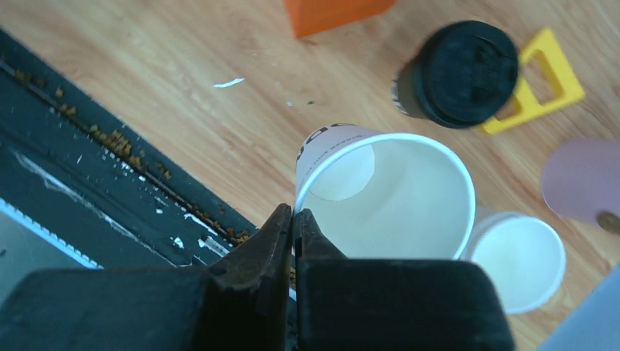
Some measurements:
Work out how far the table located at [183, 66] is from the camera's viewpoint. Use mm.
348

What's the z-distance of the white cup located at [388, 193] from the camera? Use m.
0.195

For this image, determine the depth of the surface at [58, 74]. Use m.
0.355

